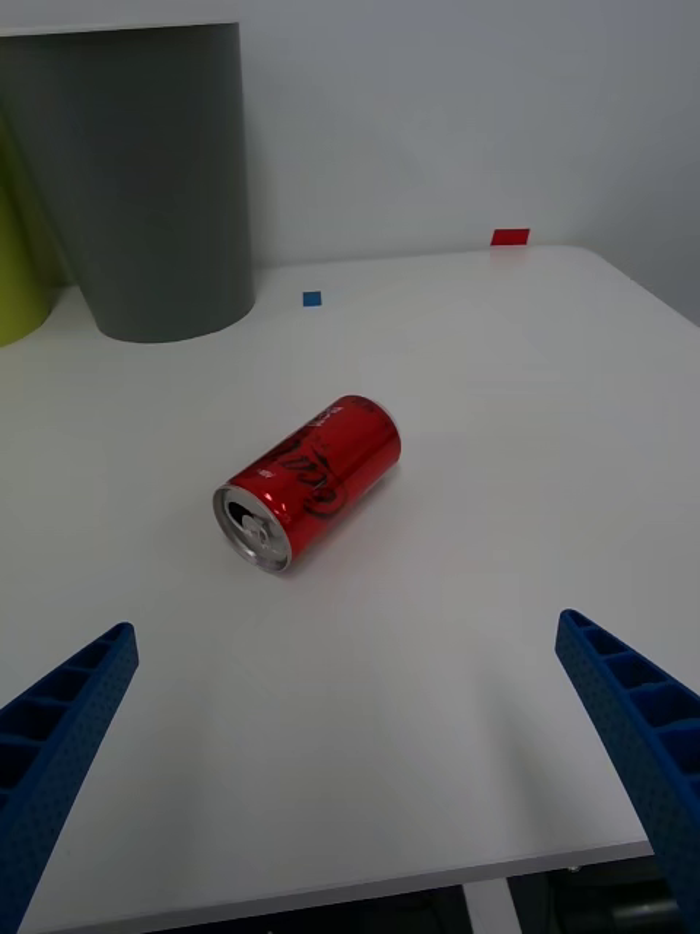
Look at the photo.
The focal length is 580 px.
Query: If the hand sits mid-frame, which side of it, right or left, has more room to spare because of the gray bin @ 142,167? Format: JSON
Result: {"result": "right"}
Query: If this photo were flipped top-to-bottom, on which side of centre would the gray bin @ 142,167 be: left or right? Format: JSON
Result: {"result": "left"}
